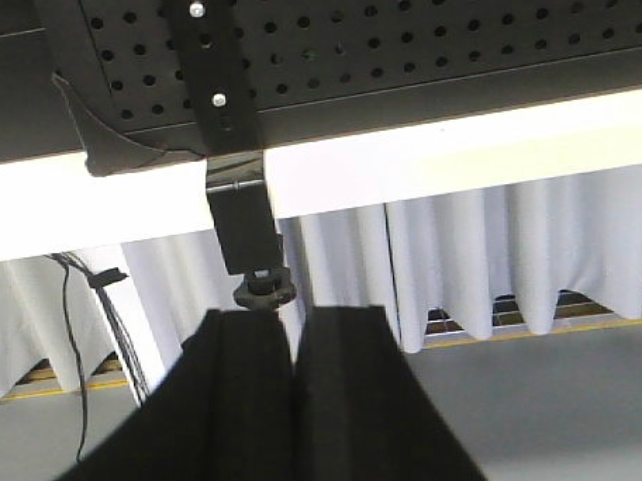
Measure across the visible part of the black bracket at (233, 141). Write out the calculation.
Actual size ≈ 2.8 cm
Edges: (207, 148), (259, 136)
Apparent size = sqrt((259 - 207)^2 + (148 - 136)^2) = 53 px
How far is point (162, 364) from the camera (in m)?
0.787
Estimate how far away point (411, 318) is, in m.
1.318
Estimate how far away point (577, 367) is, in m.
1.280
